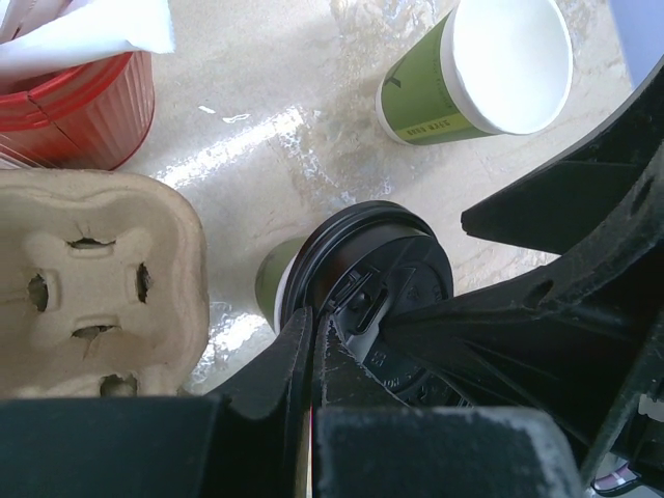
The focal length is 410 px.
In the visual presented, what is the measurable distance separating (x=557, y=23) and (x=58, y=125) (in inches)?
10.24

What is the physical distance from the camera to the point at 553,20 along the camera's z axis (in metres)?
0.233

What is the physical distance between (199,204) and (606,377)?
0.771ft

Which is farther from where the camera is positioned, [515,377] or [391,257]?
[391,257]

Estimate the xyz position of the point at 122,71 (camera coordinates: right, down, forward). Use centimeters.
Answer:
(-7.0, -5.9, 12.9)

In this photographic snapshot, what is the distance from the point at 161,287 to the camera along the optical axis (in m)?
0.195

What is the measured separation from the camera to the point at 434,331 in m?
0.139

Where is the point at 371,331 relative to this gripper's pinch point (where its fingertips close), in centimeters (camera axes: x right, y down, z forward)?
(2.1, 0.7, 1.2)

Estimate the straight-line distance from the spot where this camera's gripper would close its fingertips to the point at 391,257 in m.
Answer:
0.037

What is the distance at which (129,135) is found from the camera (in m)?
0.205

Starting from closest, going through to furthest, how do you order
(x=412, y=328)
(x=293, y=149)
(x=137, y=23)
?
(x=137, y=23)
(x=412, y=328)
(x=293, y=149)

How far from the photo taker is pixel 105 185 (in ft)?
0.563

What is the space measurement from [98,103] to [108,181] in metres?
0.049

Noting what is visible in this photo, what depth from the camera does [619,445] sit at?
0.343m

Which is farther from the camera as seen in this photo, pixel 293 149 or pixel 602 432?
pixel 293 149

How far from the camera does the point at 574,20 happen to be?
395mm

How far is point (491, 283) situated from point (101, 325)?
0.309m

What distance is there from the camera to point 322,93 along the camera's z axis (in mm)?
294

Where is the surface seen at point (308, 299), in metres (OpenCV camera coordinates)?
(-0.011, 0.017, 0.150)

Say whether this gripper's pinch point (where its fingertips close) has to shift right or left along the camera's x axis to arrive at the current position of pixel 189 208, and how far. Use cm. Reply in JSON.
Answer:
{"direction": "left", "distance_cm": 6.2}

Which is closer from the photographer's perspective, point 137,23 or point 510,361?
point 137,23

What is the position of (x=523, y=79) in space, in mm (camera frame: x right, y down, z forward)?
(103, -97, 224)

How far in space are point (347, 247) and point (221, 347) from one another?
160mm

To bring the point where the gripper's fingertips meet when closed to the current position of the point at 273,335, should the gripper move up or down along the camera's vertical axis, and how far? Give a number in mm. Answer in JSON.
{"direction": "down", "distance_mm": 35}

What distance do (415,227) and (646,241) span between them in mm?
105

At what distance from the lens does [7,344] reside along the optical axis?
0.175 m

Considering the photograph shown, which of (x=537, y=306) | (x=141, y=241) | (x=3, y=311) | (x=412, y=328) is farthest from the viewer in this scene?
(x=141, y=241)
